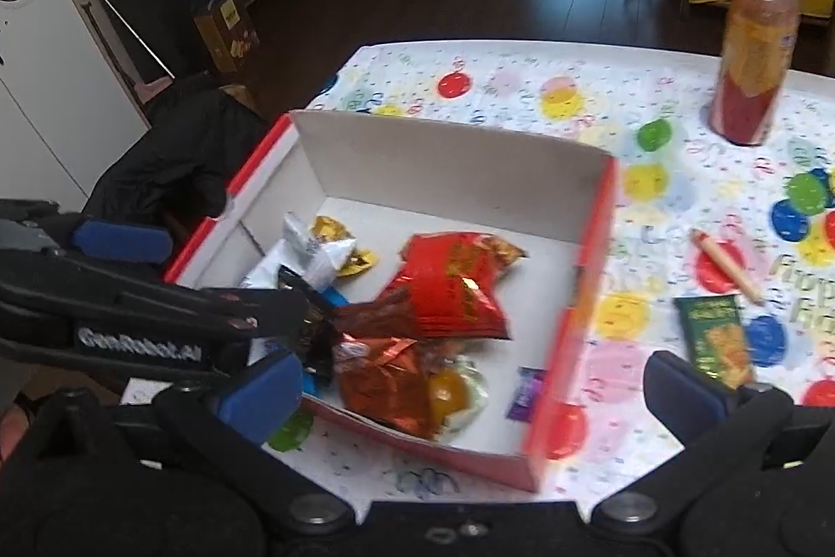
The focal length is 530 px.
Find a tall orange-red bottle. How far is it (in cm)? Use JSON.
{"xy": [757, 55], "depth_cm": 39.7}
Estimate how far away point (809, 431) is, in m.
0.073
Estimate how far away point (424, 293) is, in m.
0.352
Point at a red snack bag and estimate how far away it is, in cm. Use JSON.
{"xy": [459, 285], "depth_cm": 34.8}
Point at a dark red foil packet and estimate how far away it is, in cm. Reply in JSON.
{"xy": [388, 378], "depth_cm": 30.9}
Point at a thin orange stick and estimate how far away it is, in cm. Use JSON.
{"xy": [728, 264], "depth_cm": 38.8}
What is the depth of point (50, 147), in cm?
140.1
